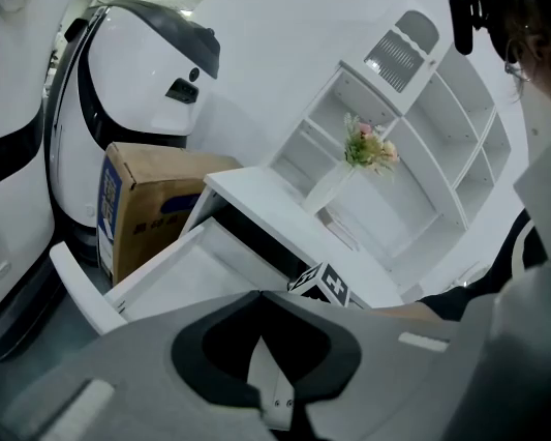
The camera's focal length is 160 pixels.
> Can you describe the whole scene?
A white desk with an open drawer and shelving above it stands against a pale wall, with a bunch of flowers on top. A brown cardboard box and large white-and-black machines are on the left. A dark gripper is at the bottom, and part of a person is visible on the right.
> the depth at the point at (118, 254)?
about 30.1cm
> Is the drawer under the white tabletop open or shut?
Open
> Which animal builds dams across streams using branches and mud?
The beaver
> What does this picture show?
It shows a tilted view past a gripper of a white desk with shelves, an open drawer, flowers and a cardboard box.
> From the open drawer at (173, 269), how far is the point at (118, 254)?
about 20.9cm
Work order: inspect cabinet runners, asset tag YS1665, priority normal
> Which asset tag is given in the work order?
The asset tag is YS1665.
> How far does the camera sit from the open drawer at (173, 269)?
about 28.7cm
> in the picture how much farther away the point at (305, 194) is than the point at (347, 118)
about 35.5cm
